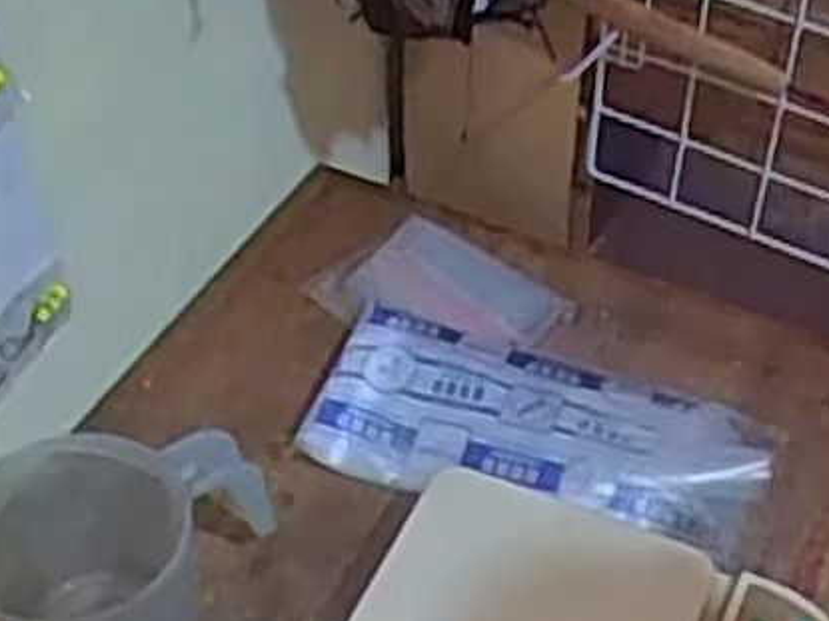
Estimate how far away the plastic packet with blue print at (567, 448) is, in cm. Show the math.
Opposite edges: (322, 379), (761, 507)
Physical size ~ 24.5 cm
Apparent size = sqrt((761 - 322)**2 + (507 - 379)**2) = 457 px
Focal length ~ 1460 px
Depth = focal length * physical size / apparent size = 1460 * 24.5 / 457 = 78.3 cm
